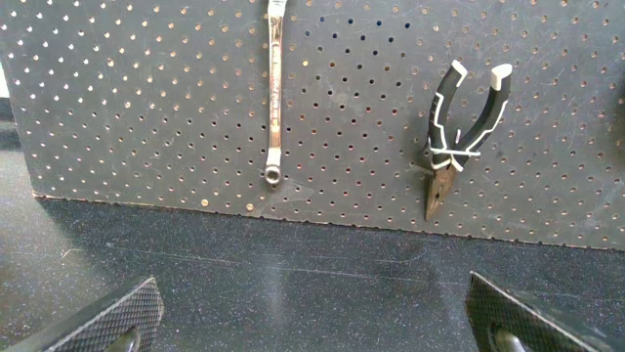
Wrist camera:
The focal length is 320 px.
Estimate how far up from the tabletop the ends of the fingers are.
15.0 cm
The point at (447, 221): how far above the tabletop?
1.7 cm
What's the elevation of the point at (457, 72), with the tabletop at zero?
18.0 cm
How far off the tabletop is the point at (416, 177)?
6.5 cm
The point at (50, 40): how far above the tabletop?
17.3 cm
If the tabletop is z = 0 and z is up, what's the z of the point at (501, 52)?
19.0 cm
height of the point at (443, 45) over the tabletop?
19.2 cm
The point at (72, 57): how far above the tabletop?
15.9 cm
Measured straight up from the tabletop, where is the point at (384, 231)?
0.0 cm
